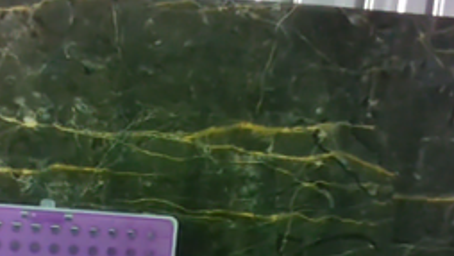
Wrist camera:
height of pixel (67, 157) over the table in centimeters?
It's 0 centimetres up.
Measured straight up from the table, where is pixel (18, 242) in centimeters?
Its height is 4 centimetres.
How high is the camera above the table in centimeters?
The camera is at 41 centimetres.
